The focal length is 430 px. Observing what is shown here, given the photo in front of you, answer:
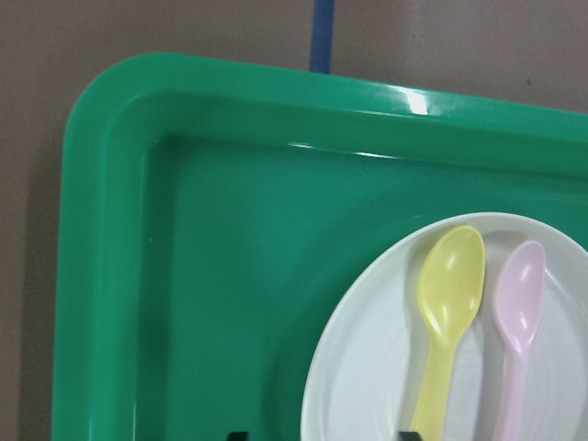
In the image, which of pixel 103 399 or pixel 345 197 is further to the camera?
pixel 345 197

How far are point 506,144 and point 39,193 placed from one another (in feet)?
0.69

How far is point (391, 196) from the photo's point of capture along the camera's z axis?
8.34 inches

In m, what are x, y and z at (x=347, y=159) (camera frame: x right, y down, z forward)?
(0.026, -0.031, 0.207)

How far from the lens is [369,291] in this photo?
19.8 cm

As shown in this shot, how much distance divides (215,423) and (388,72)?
0.617 ft

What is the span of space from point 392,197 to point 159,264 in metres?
0.12

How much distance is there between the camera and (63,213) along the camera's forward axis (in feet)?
0.47

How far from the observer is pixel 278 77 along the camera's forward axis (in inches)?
6.34

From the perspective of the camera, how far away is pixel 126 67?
0.480ft

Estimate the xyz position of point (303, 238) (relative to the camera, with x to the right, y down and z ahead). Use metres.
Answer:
(0.005, 0.008, 0.203)

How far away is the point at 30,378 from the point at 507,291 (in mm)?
222

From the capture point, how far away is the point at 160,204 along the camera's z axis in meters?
0.19

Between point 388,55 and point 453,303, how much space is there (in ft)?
0.42

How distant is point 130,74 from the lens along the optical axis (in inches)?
5.79

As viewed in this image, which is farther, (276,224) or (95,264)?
(276,224)

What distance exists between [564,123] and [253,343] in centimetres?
17.3

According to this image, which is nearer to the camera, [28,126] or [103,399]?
[103,399]

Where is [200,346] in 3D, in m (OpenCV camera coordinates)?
(-0.042, 0.056, 0.192)

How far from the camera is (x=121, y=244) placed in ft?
0.54

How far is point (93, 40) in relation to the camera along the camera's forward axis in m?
0.19
